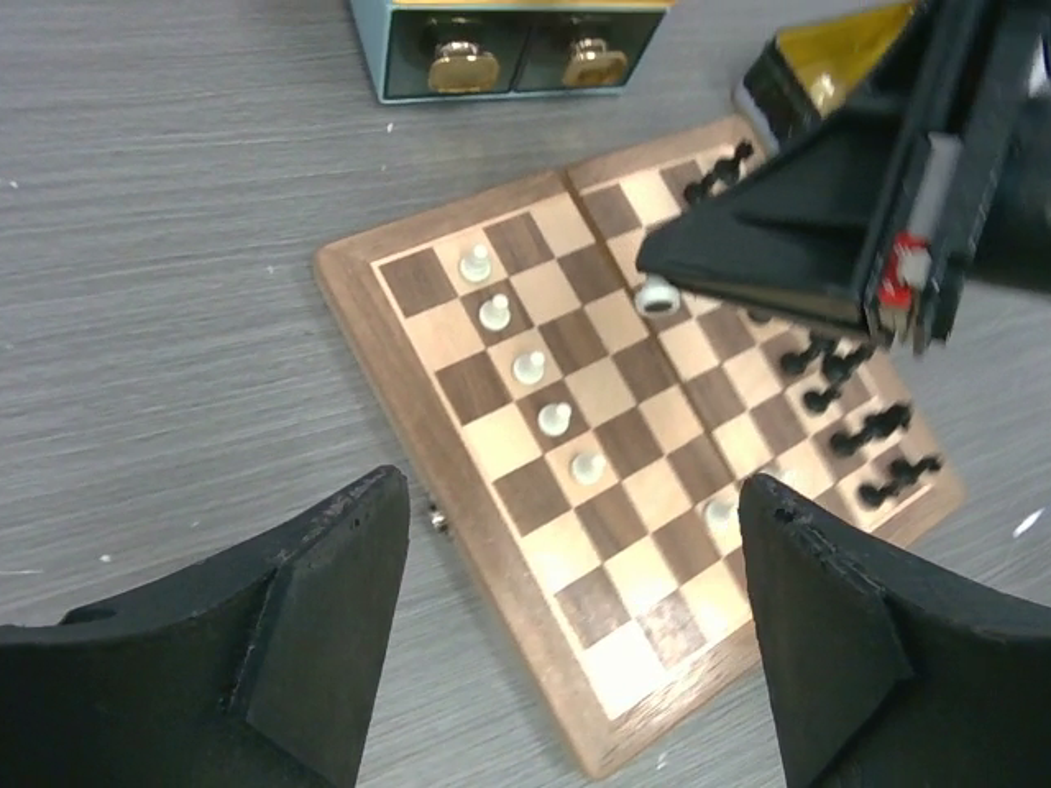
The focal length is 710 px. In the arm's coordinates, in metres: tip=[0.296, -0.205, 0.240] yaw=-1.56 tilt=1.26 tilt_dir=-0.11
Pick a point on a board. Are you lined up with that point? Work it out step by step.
Board: at (605, 558)
Spot straight below the gripper: (416, 586)
Offset right in the image ≈ 0.087 m
Offset up in the image ≈ 0.013 m
Image right, in the arm's axes = (cos(yaw), sin(yaw)) = (cos(-1.56), sin(-1.56)) = (0.011, -1.000)
Image up, in the arm's axes = (-sin(yaw), cos(yaw)) = (1.000, 0.011)
Move = offset right × image right + offset up × image up = 0.087 × (0.011, -1.000) + 0.013 × (1.000, 0.011) = (0.014, -0.087) m
New position = tip + move = (0.296, -0.205) + (0.014, -0.087) = (0.310, -0.292) m
Distance to move = √(0.014² + (-0.087)²) = 0.088 m
Lined up (within 0.02 m)? 0.088 ≥ 0.02, so no
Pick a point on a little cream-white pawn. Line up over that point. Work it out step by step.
Little cream-white pawn: at (473, 266)
Spot straight below the gripper: (416, 586)
Offset right in the image ≈ 0.011 m
Offset up in the image ≈ 0.154 m
Image right, in the arm's axes = (cos(yaw), sin(yaw)) = (cos(-1.56), sin(-1.56)) = (0.011, -1.000)
Image up, in the arm's axes = (-sin(yaw), cos(yaw)) = (1.000, 0.011)
Move = offset right × image right + offset up × image up = 0.011 × (0.011, -1.000) + 0.154 × (1.000, 0.011) = (0.154, -0.009) m
New position = tip + move = (0.296, -0.205) + (0.154, -0.009) = (0.450, -0.214) m
Distance to move = √(0.154² + (-0.009)²) = 0.154 m
Lined up before the move (within 0.02 m)? 0.154 ≥ 0.02, so no
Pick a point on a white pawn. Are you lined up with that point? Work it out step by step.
White pawn: at (493, 312)
Spot straight below the gripper: (416, 586)
Offset right in the image ≈ 0.021 m
Offset up in the image ≈ 0.130 m
Image right, in the arm's axes = (cos(yaw), sin(yaw)) = (cos(-1.56), sin(-1.56)) = (0.011, -1.000)
Image up, in the arm's axes = (-sin(yaw), cos(yaw)) = (1.000, 0.011)
Move = offset right × image right + offset up × image up = 0.021 × (0.011, -1.000) + 0.130 × (1.000, 0.011) = (0.130, -0.020) m
New position = tip + move = (0.296, -0.205) + (0.130, -0.020) = (0.426, -0.225) m
Distance to move = √(0.130² + (-0.020)²) = 0.132 m
Lined up (within 0.02 m)? 0.132 ≥ 0.02, so no
